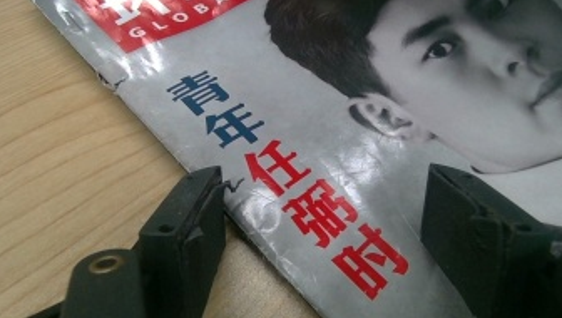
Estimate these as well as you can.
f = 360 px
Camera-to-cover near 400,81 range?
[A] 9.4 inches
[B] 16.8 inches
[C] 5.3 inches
C
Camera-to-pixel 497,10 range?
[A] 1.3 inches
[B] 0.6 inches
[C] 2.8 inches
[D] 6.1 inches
D
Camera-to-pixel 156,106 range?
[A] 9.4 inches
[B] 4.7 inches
B
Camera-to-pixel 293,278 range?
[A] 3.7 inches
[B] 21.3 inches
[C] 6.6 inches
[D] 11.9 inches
A
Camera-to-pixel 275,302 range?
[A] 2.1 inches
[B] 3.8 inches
B
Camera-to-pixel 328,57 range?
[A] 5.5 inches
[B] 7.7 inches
A
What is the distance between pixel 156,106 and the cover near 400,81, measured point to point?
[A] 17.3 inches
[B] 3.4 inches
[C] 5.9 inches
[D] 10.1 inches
B
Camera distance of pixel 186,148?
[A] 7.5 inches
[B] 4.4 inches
B
